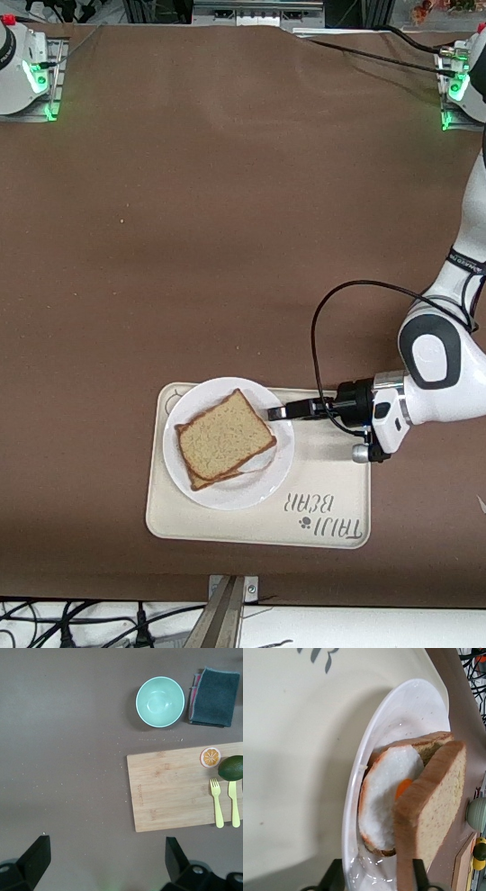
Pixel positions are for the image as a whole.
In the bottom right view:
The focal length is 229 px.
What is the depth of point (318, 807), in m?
0.157
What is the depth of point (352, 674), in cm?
16.8
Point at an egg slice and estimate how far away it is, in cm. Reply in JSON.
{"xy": [384, 799], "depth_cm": 17.2}
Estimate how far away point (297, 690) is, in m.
0.130
